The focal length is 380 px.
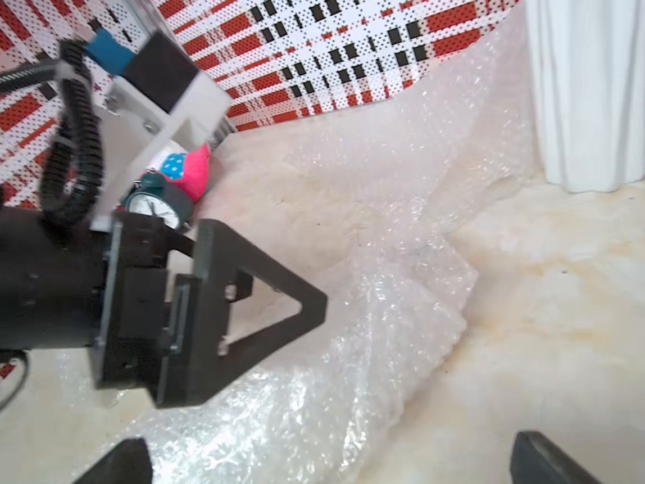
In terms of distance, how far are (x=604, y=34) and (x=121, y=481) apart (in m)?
0.320

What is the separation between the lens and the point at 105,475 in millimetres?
83

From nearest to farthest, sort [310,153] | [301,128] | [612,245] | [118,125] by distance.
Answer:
[118,125] → [612,245] → [310,153] → [301,128]

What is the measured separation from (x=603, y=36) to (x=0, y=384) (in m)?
0.788

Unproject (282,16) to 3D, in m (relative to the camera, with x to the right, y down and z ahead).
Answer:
(-0.065, -0.347, 0.636)

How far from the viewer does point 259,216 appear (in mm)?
557

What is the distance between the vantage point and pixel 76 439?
39.4 cm

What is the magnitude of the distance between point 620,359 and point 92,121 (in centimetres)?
30.6

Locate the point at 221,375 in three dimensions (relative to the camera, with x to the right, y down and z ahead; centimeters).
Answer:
(-4.3, 5.4, 16.2)

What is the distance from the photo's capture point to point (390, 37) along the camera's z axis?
1.903 feet

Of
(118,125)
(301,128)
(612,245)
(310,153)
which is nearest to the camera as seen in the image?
(118,125)

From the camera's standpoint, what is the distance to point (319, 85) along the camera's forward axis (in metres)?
0.695

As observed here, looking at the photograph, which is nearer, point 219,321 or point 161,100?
point 219,321

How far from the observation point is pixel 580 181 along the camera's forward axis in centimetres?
31.4

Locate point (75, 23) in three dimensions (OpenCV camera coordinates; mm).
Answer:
(-421, -347, 658)

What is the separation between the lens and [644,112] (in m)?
0.264

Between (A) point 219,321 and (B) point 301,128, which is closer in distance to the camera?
(A) point 219,321

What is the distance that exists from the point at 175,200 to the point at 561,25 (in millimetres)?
524

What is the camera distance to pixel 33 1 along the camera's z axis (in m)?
0.609

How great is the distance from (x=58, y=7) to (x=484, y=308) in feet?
2.540

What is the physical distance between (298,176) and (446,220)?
0.920ft

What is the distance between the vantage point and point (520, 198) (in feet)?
1.147

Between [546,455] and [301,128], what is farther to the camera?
[301,128]
